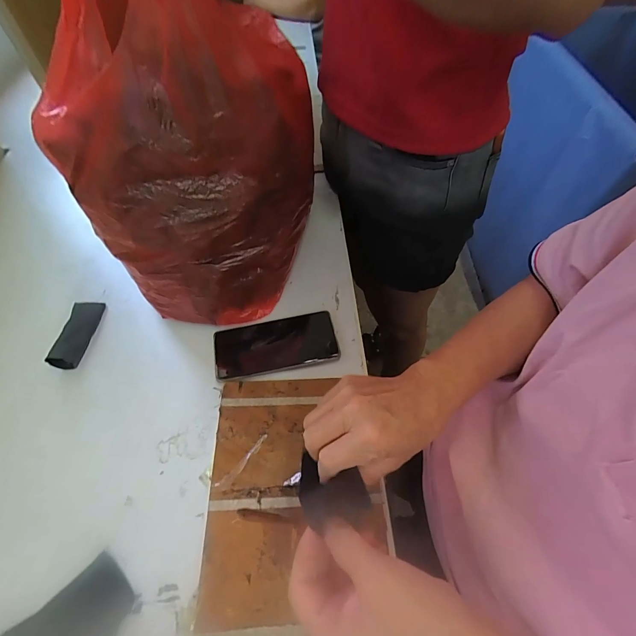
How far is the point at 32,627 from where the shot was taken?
300 mm

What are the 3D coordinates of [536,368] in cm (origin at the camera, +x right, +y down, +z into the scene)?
(18.1, 4.2, 28.1)

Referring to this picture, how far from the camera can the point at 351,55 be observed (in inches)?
14.36

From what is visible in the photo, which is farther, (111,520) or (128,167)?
(111,520)

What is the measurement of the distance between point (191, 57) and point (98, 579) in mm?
464

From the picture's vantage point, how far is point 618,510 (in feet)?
0.621

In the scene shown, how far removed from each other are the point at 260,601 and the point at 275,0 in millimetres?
1410

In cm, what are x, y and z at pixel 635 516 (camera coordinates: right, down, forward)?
(17.0, 10.6, 18.2)

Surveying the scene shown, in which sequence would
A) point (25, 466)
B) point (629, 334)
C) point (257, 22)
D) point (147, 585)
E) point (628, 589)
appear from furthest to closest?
point (257, 22) > point (25, 466) > point (147, 585) > point (629, 334) > point (628, 589)

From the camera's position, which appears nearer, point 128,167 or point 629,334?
point 629,334

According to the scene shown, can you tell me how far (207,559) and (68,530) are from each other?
0.150 m

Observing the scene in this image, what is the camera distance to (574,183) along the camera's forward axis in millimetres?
973

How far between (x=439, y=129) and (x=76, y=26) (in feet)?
1.266

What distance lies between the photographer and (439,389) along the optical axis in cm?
26.9

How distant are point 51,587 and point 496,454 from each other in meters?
0.432

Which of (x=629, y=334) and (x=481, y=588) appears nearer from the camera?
(x=629, y=334)

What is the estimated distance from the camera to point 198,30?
0.248 meters

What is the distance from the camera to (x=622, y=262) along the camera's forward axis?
223 mm

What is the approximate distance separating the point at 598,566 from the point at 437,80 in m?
0.450

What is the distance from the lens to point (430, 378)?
0.275 meters

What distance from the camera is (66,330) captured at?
0.455 meters

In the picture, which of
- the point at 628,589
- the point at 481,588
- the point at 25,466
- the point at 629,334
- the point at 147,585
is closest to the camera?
the point at 628,589

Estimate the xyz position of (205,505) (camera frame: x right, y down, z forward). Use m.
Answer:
(-0.119, 0.198, 0.358)
